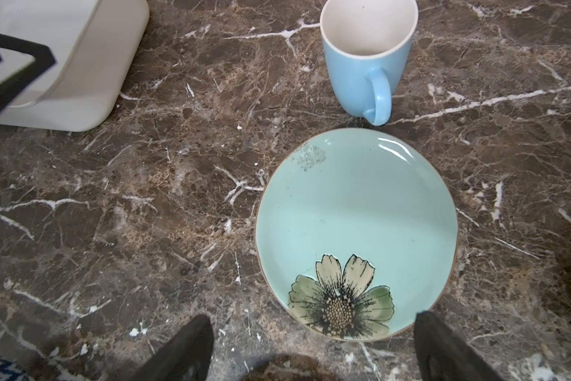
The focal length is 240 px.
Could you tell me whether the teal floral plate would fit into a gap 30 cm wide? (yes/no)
yes

